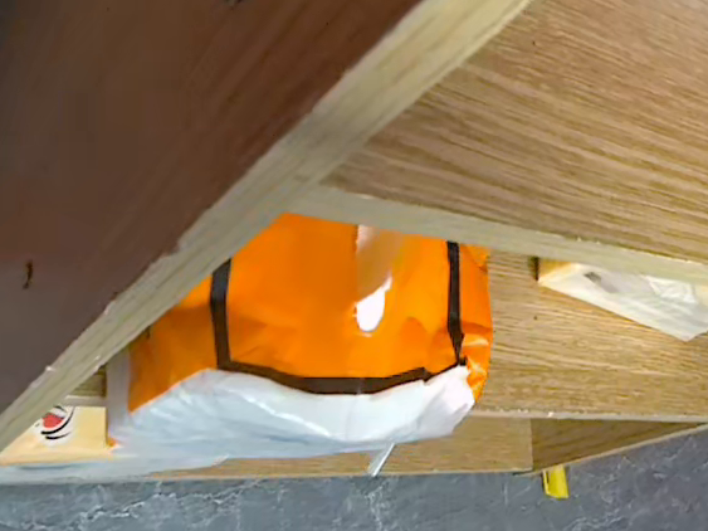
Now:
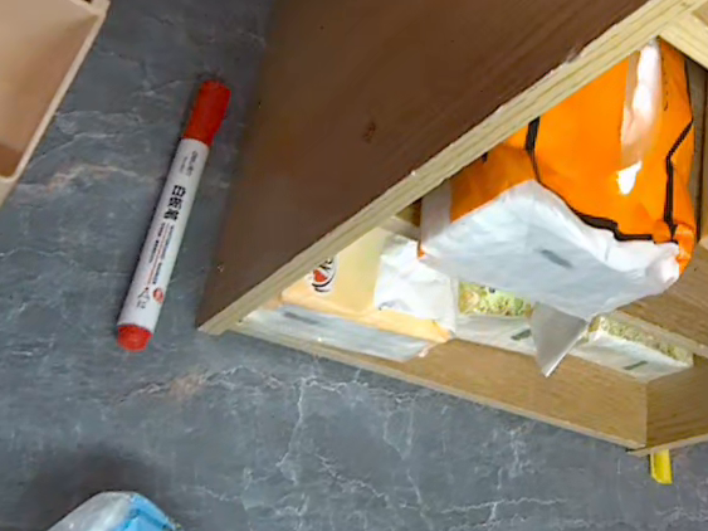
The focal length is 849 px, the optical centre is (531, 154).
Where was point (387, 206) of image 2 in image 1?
[55, 387]
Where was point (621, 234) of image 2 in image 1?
[375, 384]
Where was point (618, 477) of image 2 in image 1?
[506, 507]
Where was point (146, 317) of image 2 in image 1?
out of view
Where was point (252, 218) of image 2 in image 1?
out of view
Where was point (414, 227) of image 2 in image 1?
[105, 400]
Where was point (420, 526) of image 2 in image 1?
out of view
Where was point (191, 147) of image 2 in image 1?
out of view
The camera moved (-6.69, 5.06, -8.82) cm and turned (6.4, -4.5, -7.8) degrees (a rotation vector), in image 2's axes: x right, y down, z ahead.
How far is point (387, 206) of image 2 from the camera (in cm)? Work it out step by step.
In image 1: (55, 387)
Lens distortion: small, but non-square pixels can throw off triangulation
Depth ≈ 31.9 cm
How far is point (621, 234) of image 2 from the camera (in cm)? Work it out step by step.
In image 1: (375, 384)
Lens distortion: small, but non-square pixels can throw off triangulation
Depth ≈ 31.4 cm
